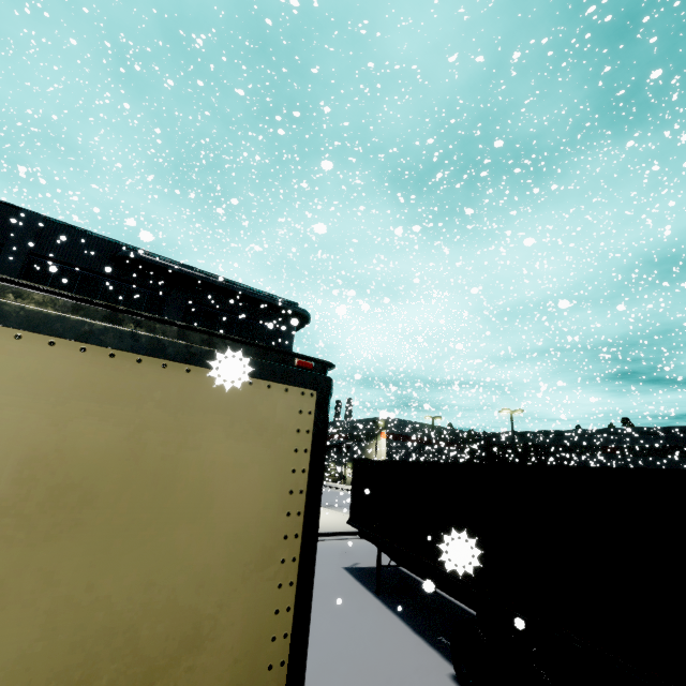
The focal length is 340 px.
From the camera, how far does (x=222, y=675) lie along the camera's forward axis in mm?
1664

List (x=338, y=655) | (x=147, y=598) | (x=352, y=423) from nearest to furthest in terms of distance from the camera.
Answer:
(x=147, y=598)
(x=338, y=655)
(x=352, y=423)

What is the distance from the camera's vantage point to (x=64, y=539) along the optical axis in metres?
1.47

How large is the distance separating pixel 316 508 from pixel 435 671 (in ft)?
21.6

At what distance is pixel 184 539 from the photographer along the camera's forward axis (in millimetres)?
1708

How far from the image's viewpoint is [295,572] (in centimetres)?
197

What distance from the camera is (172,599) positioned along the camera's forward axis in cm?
162

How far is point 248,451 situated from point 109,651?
969 mm

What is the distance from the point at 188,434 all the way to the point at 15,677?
1031 mm

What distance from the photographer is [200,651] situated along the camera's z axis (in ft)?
5.38

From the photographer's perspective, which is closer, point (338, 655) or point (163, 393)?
point (163, 393)

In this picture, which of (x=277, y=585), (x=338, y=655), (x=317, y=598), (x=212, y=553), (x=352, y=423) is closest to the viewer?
(x=212, y=553)

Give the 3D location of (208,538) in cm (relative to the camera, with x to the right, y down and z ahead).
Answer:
(-69, 101, 177)

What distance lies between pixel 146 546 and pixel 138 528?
0.09 m

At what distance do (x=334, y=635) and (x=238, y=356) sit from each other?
8.79 meters

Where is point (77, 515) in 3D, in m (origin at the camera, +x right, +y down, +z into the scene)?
(-1.17, 0.76, 1.51)

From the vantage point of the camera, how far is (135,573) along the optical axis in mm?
1570

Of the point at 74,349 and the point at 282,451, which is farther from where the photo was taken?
the point at 282,451

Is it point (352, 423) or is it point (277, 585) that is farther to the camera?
point (352, 423)

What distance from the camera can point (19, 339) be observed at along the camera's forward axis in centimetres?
154

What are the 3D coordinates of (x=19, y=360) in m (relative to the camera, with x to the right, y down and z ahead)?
(-1.43, 0.08, 1.52)

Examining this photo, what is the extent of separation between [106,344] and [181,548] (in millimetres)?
1074

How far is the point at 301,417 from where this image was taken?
2.22 m
